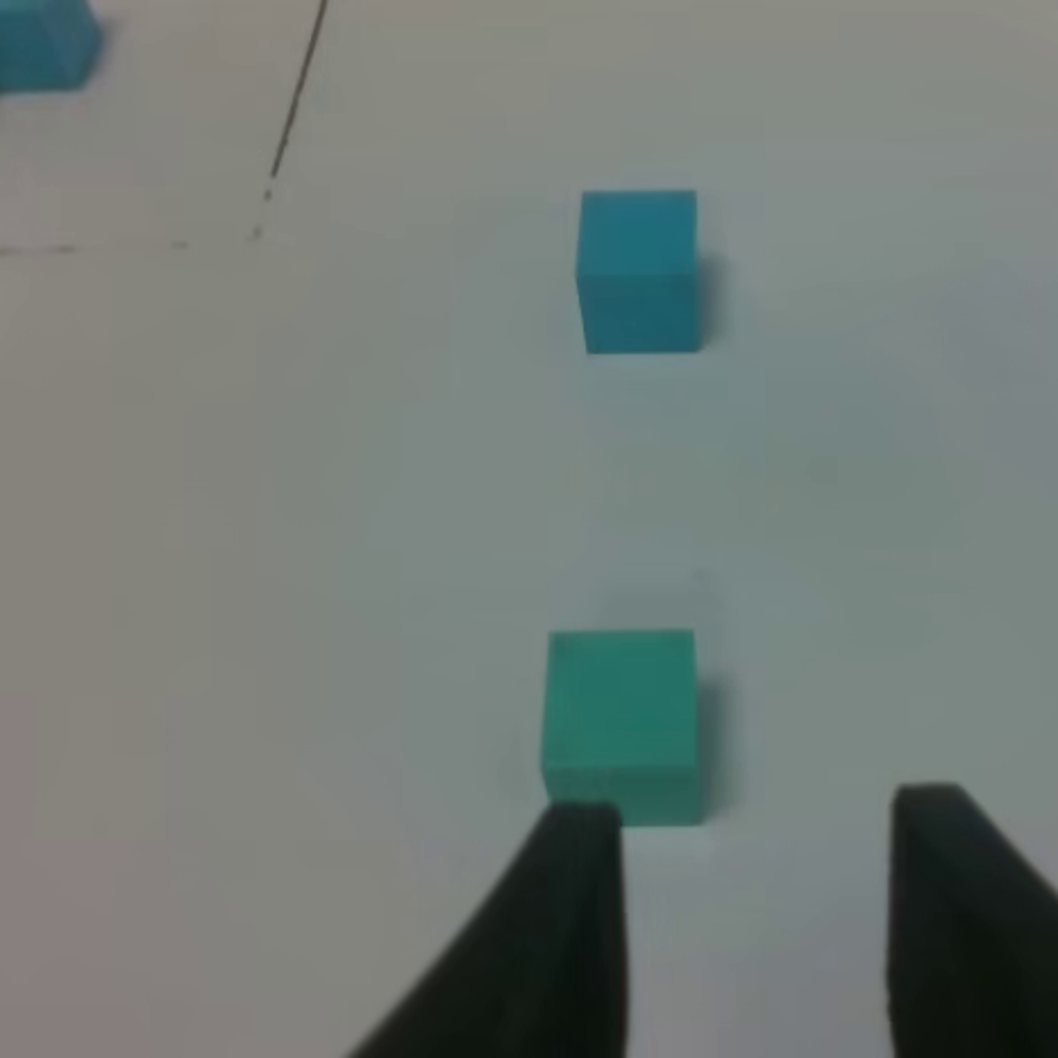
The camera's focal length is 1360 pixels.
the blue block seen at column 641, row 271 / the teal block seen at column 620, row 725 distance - 0.168 metres
